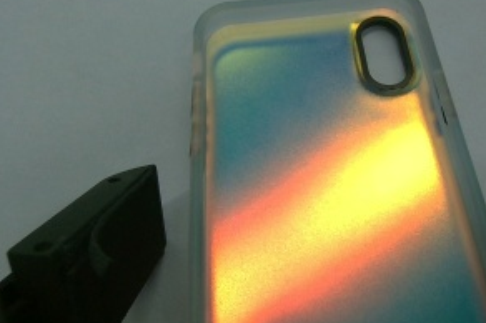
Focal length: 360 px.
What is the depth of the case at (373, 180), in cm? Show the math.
True size ≈ 8.2 cm
Edges: (192, 180), (476, 180)
Size in the image = 476 − 192 = 284 px
Depth = focal length × true size ÷ size in the image = 360 × 8.2 ÷ 284 = 10.4 cm
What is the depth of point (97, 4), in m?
0.138
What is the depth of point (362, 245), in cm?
9.6
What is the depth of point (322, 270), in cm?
9.4
